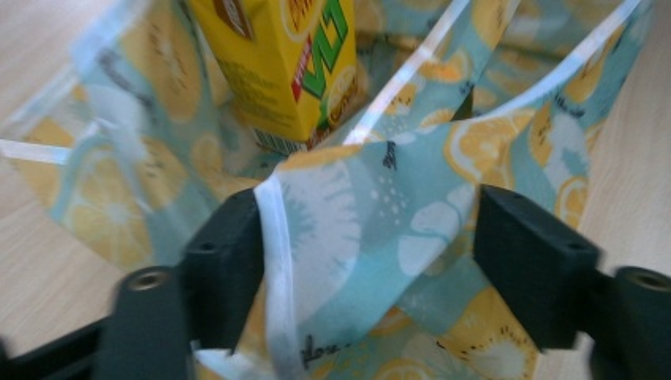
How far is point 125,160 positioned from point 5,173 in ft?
0.57

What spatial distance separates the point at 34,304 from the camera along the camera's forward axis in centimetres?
18.4

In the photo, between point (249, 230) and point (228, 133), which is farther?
point (228, 133)

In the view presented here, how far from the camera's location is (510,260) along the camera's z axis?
3.24 inches

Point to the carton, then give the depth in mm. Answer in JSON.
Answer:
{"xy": [276, 64], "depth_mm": 147}

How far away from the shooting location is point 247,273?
0.08 metres

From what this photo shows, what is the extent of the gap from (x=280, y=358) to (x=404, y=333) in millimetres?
91

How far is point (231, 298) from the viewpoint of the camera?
7.2 centimetres

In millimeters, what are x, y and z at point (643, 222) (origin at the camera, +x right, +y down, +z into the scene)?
(161, 17, 178)

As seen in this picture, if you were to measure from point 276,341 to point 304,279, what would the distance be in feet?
0.05

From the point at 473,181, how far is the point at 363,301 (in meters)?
0.05

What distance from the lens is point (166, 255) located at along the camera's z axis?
12.2 centimetres

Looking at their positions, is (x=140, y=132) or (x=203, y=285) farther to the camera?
(x=140, y=132)

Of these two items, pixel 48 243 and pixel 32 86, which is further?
pixel 32 86

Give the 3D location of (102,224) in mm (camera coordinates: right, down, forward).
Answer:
(-89, 13, 130)

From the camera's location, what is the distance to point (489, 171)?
10.1 cm

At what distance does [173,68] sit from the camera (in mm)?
145

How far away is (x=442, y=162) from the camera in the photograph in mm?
98
